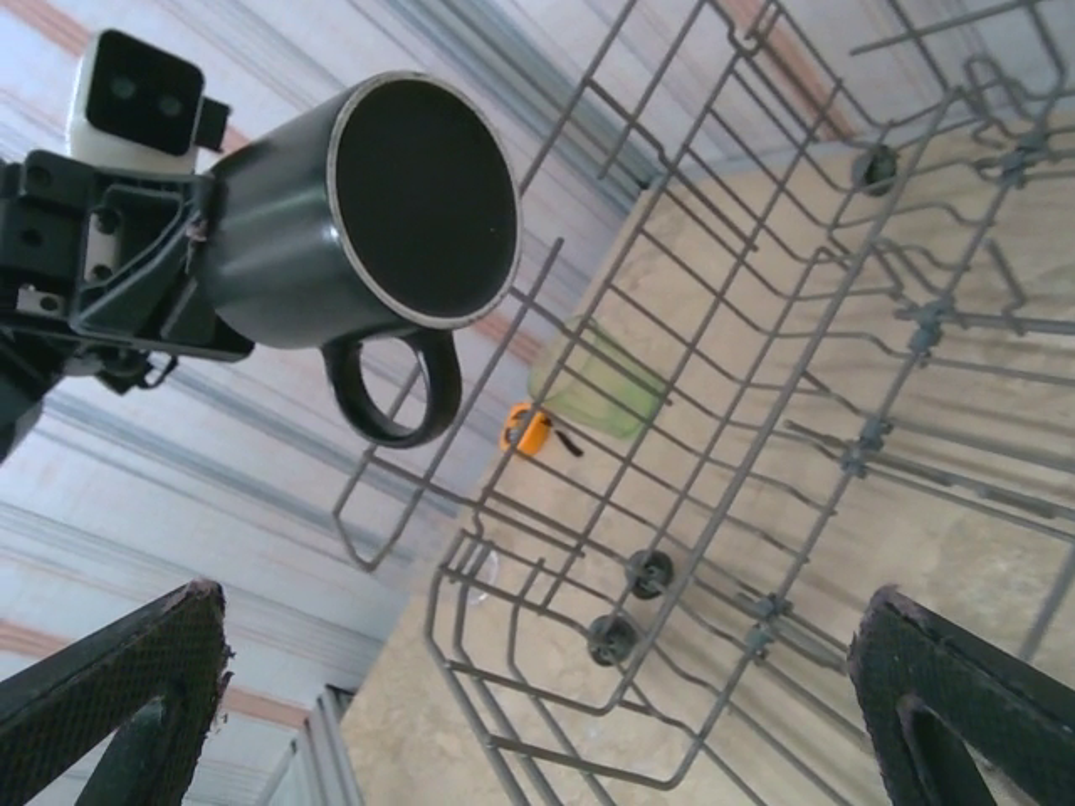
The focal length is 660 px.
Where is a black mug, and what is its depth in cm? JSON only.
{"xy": [367, 217], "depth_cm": 21.6}
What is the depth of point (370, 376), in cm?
75.1
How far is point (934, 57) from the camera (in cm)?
43.5
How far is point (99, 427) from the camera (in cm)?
64.4
